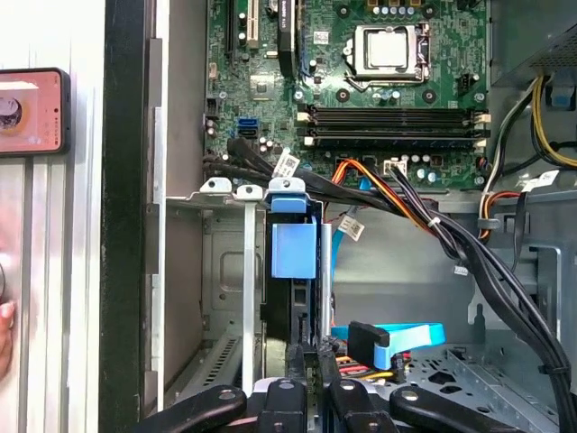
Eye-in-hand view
Input: How far does point (560, 360) lie from the point of view of this shot?
Output: 189mm
Input: Along the viewing direction, how far away is point (425, 396)?
Output: 108mm
Input: Taking point (293, 192) as the closer one, how much farther is point (75, 139)?
Output: 163mm
